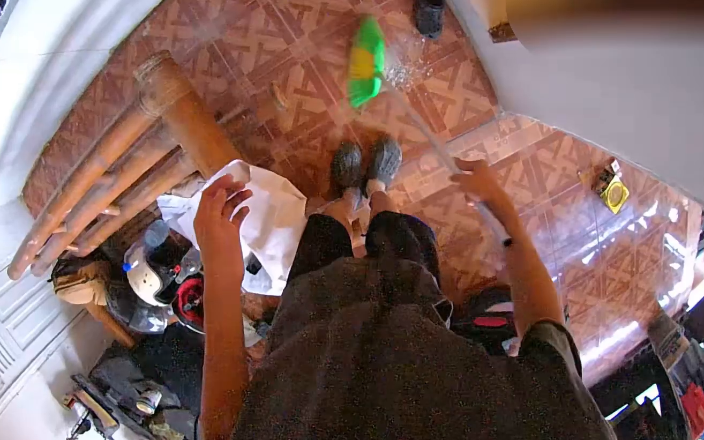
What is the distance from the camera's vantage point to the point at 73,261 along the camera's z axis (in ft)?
3.73

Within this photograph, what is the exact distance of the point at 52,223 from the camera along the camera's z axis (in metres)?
0.81

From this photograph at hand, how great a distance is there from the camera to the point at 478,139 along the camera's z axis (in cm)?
127.1

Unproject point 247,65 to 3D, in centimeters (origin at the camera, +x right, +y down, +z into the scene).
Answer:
(-39.9, -60.7, 114.5)

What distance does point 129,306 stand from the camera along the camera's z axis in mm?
1268

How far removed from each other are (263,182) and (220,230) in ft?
1.29

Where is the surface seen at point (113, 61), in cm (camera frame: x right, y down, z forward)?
(-109.6, -74.6, 110.6)

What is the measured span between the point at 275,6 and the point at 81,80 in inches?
39.19

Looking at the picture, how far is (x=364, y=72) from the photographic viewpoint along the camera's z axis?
1.15 m

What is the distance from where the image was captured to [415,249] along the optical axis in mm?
729

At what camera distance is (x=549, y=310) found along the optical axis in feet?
1.32

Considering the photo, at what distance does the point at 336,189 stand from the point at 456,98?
0.62 meters

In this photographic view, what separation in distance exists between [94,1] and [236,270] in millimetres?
1080

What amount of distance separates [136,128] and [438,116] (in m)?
1.05

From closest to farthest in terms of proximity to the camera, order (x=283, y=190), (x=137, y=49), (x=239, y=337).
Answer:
(x=239, y=337) < (x=283, y=190) < (x=137, y=49)

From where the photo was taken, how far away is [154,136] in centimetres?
79.7

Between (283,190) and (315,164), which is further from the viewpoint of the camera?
(315,164)

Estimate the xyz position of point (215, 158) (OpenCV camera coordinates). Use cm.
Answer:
(-31.5, -14.3, 71.0)

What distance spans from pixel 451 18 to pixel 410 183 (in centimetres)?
70.6

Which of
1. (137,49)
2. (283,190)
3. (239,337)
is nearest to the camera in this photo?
(239,337)

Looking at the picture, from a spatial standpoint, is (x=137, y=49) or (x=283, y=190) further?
(x=137, y=49)

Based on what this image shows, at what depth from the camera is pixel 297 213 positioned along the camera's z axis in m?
0.79
